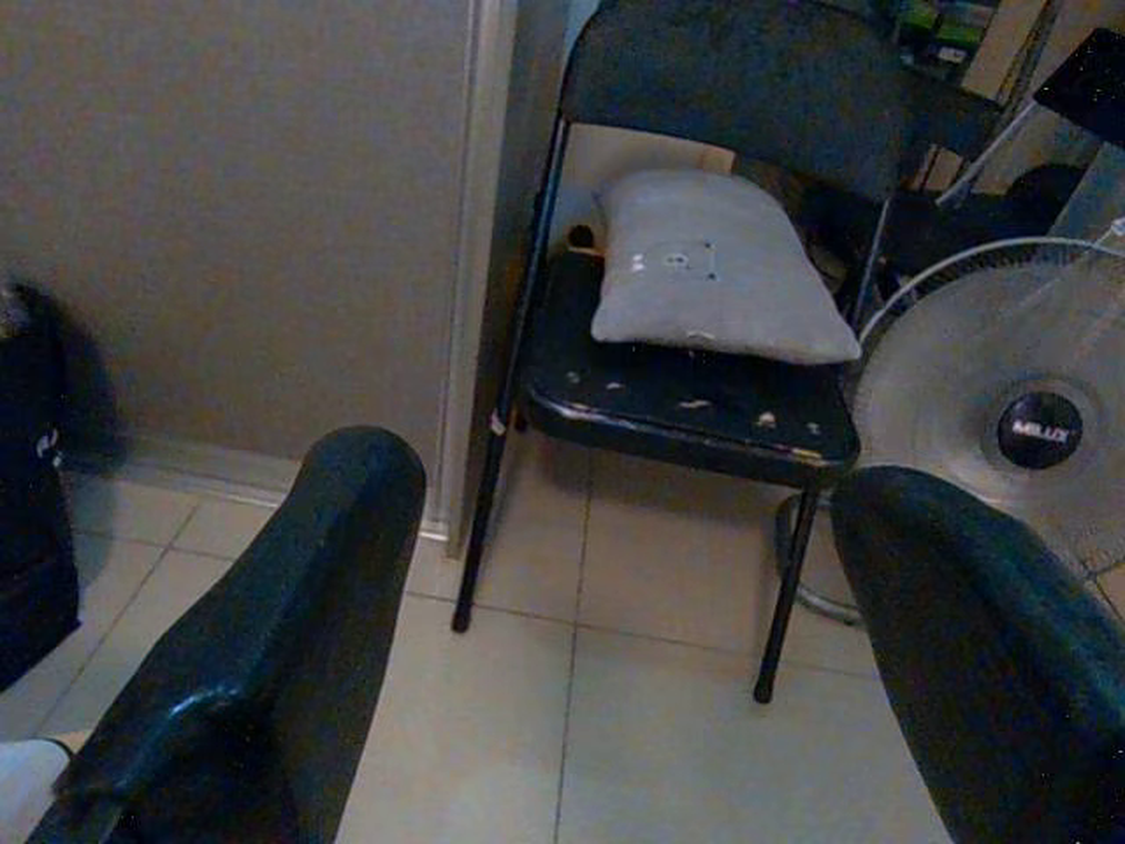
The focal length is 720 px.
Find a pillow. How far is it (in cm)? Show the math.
Position in the image: (709, 271)
Opposite edges: (606, 250), (817, 275)
Size in pixels = √((817 - 606)² + (275 - 250)²) = 212 px
Physical size ≈ 24.4 cm
Depth = focal length × physical size / size in pixels = 720 × 24.4 / 212 = 82.9 cm
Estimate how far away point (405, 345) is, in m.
0.861
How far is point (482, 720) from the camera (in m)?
0.859
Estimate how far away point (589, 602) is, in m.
1.006
